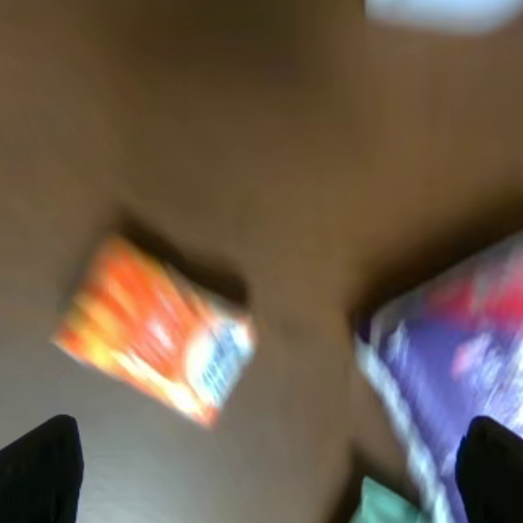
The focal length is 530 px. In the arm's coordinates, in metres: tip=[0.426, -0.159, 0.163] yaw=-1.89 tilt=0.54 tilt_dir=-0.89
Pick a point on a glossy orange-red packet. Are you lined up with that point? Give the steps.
Glossy orange-red packet: at (146, 329)
Going straight down, the gripper lands at: (169, 335)
Offset right in the picture ≈ -0.009 m
Offset up in the picture ≈ 0.002 m
Picture right, in the arm's axes = (cos(yaw), sin(yaw)) = (cos(-1.89), sin(-1.89)) = (-0.314, -0.949)
Picture up, in the arm's axes = (-sin(yaw), cos(yaw)) = (0.949, -0.314)
Move = offset right × picture right + offset up × picture up = -0.009 × (-0.314, -0.949) + 0.002 × (0.949, -0.314) = (0.005, 0.008) m
New position = tip + move = (0.426, -0.159) + (0.005, 0.008) = (0.431, -0.151) m
Distance to move = √(0.005² + 0.008²) = 0.009 m
Lined up (within 0.02 m)? 0.009 < 0.02, so yes
